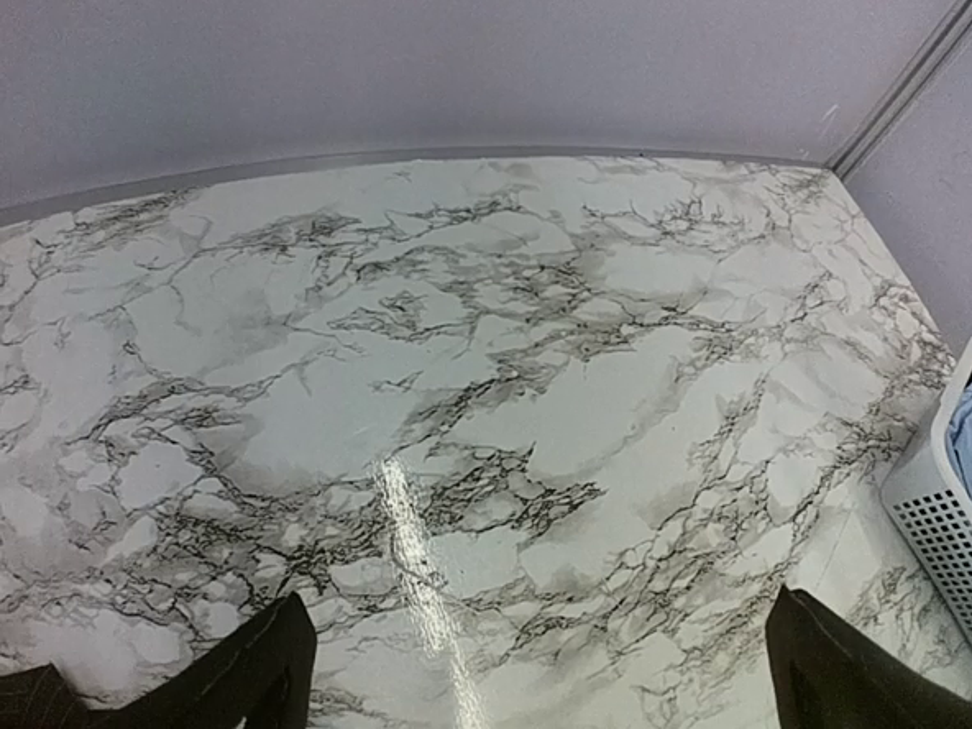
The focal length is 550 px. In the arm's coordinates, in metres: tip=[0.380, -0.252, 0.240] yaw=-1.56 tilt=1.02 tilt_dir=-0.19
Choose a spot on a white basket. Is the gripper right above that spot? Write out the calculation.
White basket: at (928, 503)
Spot straight below the gripper: (424, 646)
Offset right in the picture ≈ 0.374 m
Offset up in the picture ≈ 0.073 m
Picture right, in the arm's axes = (cos(yaw), sin(yaw)) = (cos(-1.56), sin(-1.56)) = (0.011, -1.000)
Picture up, in the arm's axes = (-sin(yaw), cos(yaw)) = (1.000, 0.011)
Move = offset right * picture right + offset up * picture up = 0.374 * (0.011, -1.000) + 0.073 * (1.000, 0.011) = (0.077, -0.373) m
Target = tip + move = (0.380, -0.252) + (0.077, -0.373) = (0.457, -0.625) m
Distance to move = sqrt(0.077^2 + (-0.373)^2) = 0.381 m
Lined up (within 0.02 m)? 0.381 >= 0.02, so no
